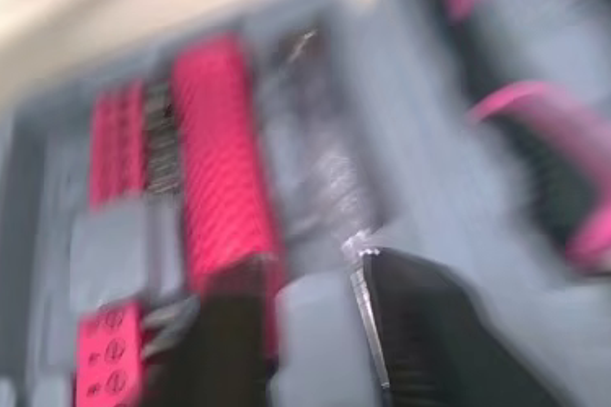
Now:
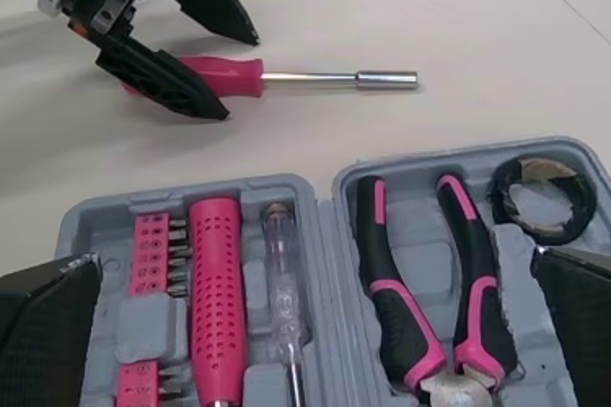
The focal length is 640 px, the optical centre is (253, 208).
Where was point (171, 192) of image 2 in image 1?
[143, 46]
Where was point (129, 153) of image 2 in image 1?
[97, 30]
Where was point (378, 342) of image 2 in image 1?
[516, 197]
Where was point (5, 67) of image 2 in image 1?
out of view
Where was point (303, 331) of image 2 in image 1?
[373, 208]
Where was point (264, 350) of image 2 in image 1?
[311, 256]
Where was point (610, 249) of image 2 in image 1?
out of view
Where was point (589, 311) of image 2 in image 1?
on the gripper
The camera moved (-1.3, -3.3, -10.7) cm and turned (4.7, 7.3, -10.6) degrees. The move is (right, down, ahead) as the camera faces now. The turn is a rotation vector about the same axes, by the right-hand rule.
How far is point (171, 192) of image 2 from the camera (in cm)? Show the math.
In image 1: (143, 46)
Lens distortion: small
Corrected for the turn = (143, 46) rotated by (-4.7, -7.3, 10.6) degrees = (88, 72)
Parallax in y = 72 - 192 = -120 px
Pixels from centre = 72 - 208 = -136 px
Depth = (focal length * move down - pixels from centre * move ahead) / parallax = (640 * (-3.3) - (-136) * (-10.7)) / (-120) = (-2112 - 1455.2) / (-120) = -3567.2 / (-120) = 29.7 cm
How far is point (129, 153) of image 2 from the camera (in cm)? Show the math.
In image 1: (97, 30)
Lens distortion: small
Corrected for the turn = (97, 30) rotated by (-4.7, -7.3, 10.6) degrees = (44, 46)
Parallax in y = 46 - 153 = -107 px
Pixels from centre = 46 - 208 = -162 px
Depth = (focal length * move down - pixels from centre * move ahead) / parallax = (640 * (-3.3) - (-162) * (-10.7)) / (-107) = (-2112 - 1733.4) / (-107) = -3845.4 / (-107) = 35.9 cm
